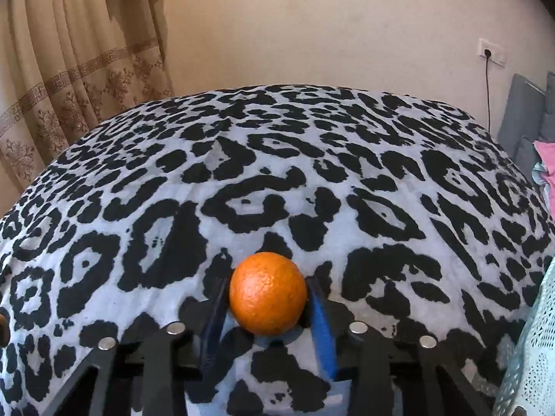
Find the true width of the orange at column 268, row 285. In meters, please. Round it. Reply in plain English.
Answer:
Edge to edge, the orange at column 268, row 285 spans 0.03 meters.
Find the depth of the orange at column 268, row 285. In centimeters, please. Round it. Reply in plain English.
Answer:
From the viewpoint of this photo, the orange at column 268, row 285 is 10 centimeters away.
